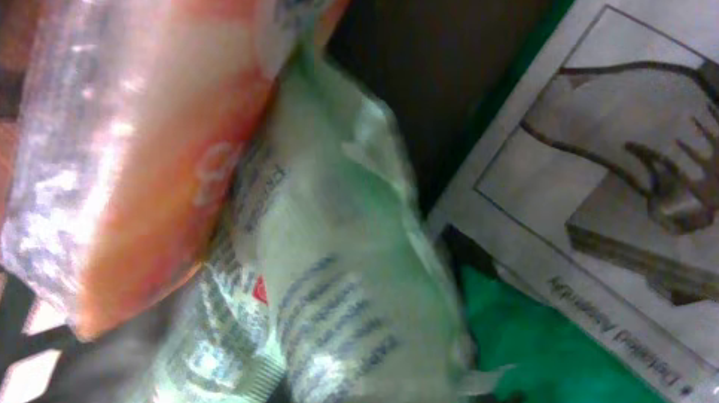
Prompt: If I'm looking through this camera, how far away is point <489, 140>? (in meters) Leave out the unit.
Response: 0.093

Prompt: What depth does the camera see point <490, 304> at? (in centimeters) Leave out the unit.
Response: 9.8

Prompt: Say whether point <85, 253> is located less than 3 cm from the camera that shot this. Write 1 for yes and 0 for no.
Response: 0

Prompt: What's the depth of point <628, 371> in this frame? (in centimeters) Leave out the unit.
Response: 8.7

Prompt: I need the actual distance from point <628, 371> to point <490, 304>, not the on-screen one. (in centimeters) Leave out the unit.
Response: 2.7

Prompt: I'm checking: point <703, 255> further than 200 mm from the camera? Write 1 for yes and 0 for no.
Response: 0

